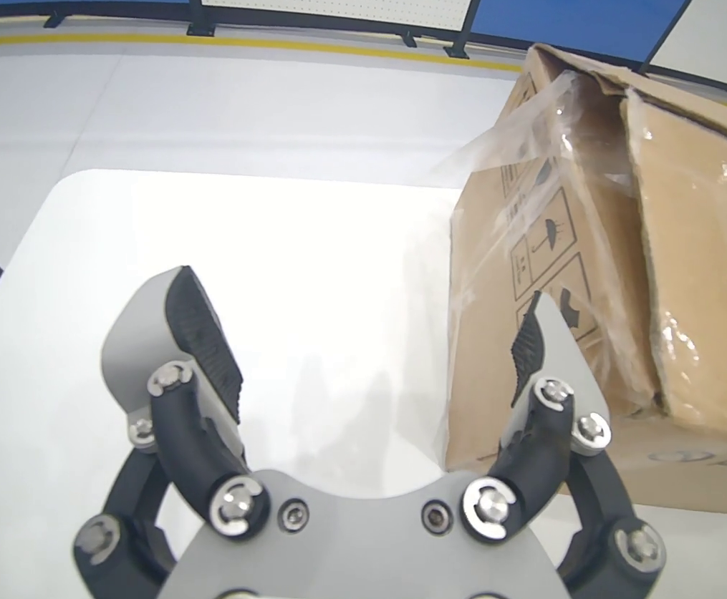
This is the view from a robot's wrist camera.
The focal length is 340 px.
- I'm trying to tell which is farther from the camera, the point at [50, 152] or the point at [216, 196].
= point at [50, 152]
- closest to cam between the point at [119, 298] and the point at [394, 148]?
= point at [119, 298]
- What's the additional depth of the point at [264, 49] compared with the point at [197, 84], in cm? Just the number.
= 25
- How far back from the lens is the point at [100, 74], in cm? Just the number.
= 133
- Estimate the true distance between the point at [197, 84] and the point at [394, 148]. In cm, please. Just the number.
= 91
